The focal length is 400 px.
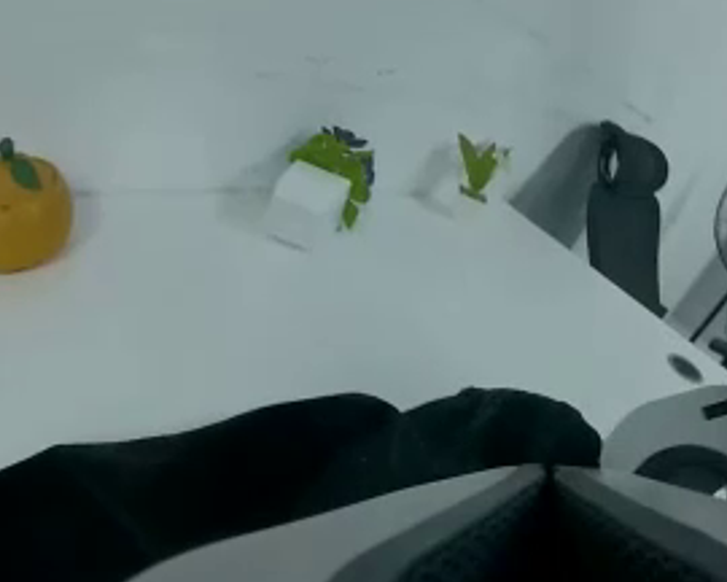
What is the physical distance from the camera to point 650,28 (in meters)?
0.644

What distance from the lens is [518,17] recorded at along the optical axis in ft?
1.668

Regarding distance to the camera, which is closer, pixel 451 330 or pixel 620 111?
pixel 451 330

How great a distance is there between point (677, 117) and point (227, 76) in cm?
133.1

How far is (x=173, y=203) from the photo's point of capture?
1.491 ft

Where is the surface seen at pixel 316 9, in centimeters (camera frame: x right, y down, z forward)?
(-7.1, -29.2, 40.3)

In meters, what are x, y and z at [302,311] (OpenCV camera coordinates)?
(-0.054, 0.018, 0.387)

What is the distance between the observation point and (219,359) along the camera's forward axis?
324mm

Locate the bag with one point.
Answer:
(200, 486)

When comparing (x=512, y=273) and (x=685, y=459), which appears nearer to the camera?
(x=685, y=459)

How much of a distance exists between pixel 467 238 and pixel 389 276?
0.194m

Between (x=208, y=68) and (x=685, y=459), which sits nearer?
(x=685, y=459)

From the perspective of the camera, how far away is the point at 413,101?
54.2 cm

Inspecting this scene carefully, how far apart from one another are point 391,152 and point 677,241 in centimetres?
243.6

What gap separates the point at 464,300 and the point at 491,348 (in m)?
0.079

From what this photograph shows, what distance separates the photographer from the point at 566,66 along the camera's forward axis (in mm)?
622

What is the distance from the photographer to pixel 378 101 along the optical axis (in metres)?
0.519

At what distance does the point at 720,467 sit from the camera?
102mm
